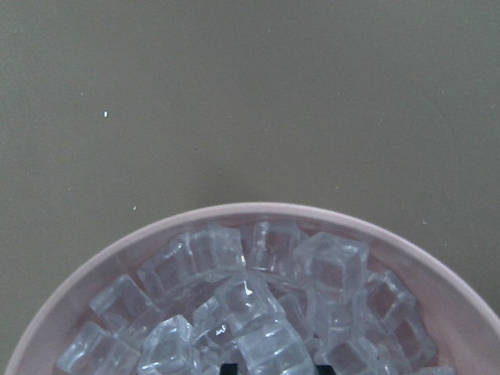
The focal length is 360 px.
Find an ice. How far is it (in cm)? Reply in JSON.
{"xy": [129, 314], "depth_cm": 15.3}
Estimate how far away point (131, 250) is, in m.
0.137
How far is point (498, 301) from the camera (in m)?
0.214
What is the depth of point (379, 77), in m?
0.214
